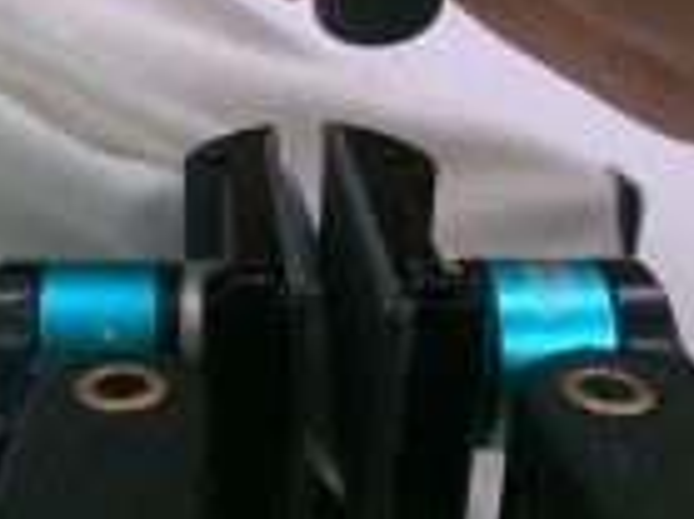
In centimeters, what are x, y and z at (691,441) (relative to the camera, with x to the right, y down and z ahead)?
(2.1, 1.1, 7.2)

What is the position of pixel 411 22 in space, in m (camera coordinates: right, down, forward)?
(0.010, -0.040, 0.186)

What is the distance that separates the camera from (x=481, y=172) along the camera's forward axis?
0.894 ft

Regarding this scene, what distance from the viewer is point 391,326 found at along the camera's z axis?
0.08 m

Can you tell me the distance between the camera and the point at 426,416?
0.08 metres

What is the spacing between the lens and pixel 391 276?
0.278ft

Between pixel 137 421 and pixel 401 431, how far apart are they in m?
0.02

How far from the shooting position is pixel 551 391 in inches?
2.98

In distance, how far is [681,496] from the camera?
0.07 meters

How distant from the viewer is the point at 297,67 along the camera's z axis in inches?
11.10

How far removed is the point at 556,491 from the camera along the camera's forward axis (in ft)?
0.23

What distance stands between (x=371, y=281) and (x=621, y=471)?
2.7 centimetres

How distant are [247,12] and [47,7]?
0.06m

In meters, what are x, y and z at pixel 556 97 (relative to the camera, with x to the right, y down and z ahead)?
(0.060, -0.048, 0.329)

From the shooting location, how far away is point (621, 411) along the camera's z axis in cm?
7.4
